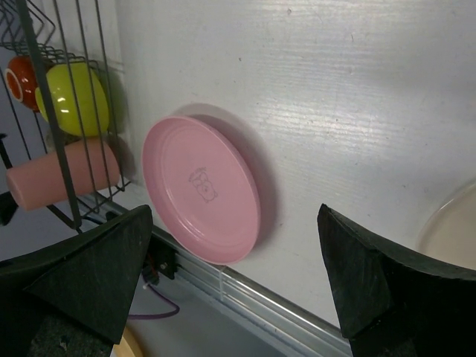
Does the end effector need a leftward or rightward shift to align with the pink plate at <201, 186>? left
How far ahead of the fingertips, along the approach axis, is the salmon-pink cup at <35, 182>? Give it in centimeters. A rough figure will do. 16 centimeters
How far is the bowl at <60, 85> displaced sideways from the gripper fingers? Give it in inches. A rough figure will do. left: 9 inches
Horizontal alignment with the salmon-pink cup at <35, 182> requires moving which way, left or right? left
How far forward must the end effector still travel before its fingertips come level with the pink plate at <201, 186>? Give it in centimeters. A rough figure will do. 16 centimeters
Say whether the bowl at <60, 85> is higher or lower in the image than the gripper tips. higher
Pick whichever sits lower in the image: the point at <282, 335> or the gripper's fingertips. the point at <282, 335>
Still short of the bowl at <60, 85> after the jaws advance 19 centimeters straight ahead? yes
